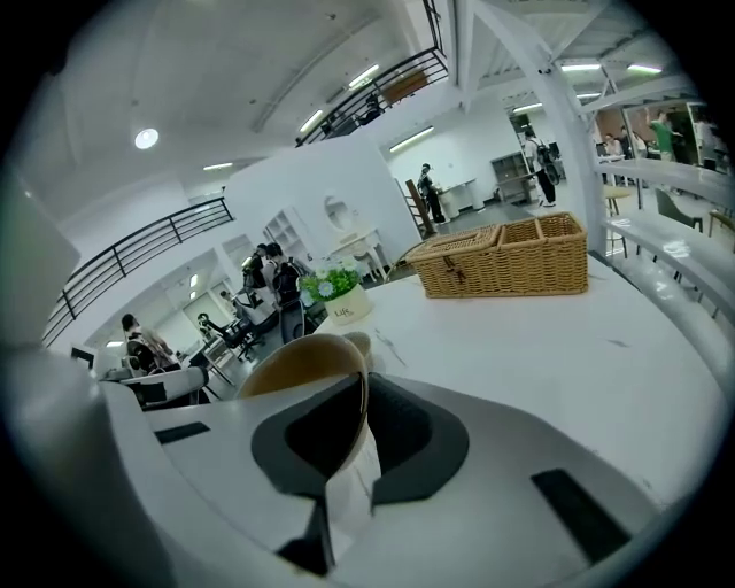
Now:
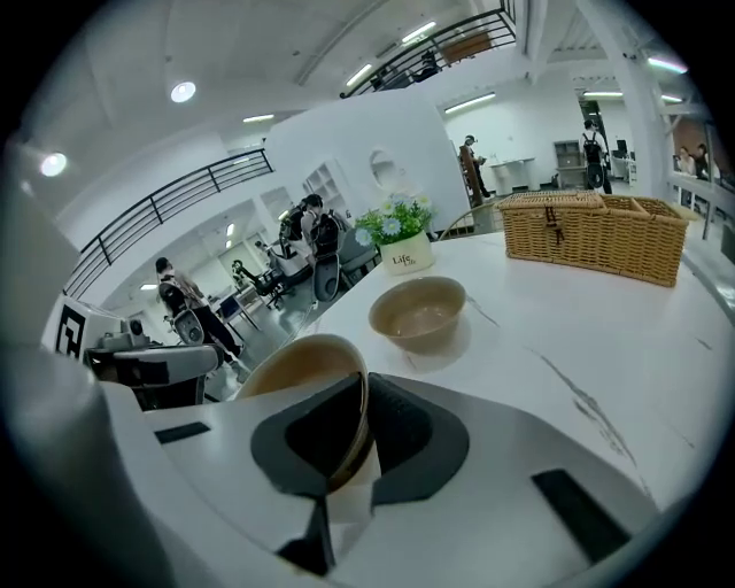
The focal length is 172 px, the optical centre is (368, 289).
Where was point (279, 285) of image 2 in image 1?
[248, 335]
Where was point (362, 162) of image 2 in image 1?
[317, 207]
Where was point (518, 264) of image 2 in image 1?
[435, 303]
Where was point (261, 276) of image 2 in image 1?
[228, 327]
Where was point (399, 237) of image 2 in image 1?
[335, 295]
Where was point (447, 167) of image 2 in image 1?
[394, 203]
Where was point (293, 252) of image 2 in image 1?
[259, 299]
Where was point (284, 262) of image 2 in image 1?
[251, 311]
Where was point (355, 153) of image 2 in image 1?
[310, 199]
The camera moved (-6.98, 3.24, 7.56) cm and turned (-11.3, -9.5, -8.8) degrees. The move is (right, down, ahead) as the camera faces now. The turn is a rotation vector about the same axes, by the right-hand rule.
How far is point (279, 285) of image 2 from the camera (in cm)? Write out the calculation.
In image 1: (248, 335)
Lens distortion: too large to triangulate
Estimated depth ≈ 326.9 cm
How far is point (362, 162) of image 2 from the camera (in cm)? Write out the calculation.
In image 1: (317, 207)
Lens distortion: too large to triangulate
Estimated depth ≈ 238.7 cm
